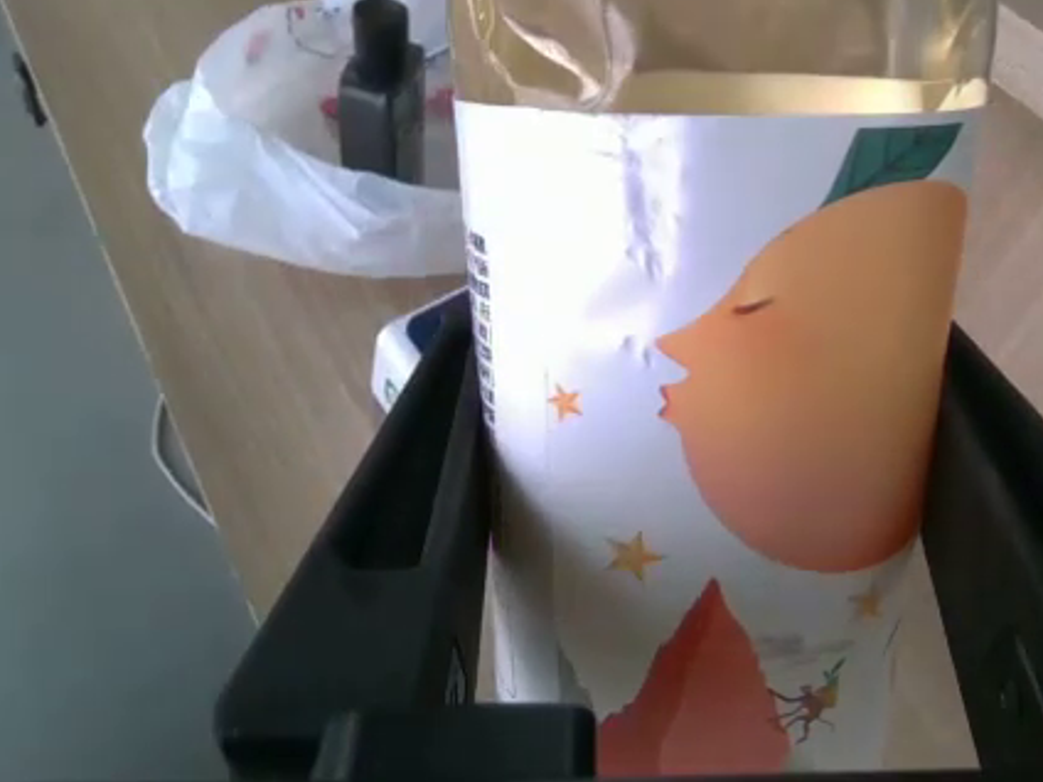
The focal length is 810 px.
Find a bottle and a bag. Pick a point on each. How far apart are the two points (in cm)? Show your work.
Bottle: at (724, 70), depth ≈ 8.0 cm
Bag: at (254, 188), depth ≈ 44.0 cm
Gap in the image plane ≈ 22.3 cm
Depth gap = 44.0 - 8.0 = 36.0 cm
Distance = sqrt(gap in the image plane^2 + depth gap^2) = sqrt(22.3^2 + 36.0^2) = 42.3 cm
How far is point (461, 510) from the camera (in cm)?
9.2
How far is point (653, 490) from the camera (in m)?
0.09
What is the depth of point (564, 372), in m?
0.09
